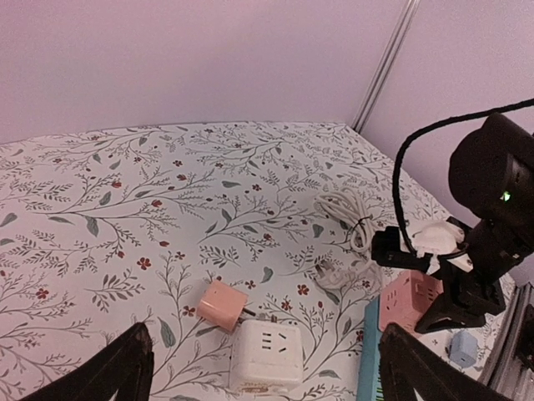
how far is the small pink plug adapter at column 221, row 307 off the gripper centerline, left or right? Answer in inches. Just the number. Positive means right. -1.7
How far am I from the white cube socket at column 265, row 365, measured at the fingertips? Answer in inches. Just the number. 5.6
Does the TCP fall short of the small pink plug adapter at column 221, row 307 after 3 inches along its heading? (yes/no) yes
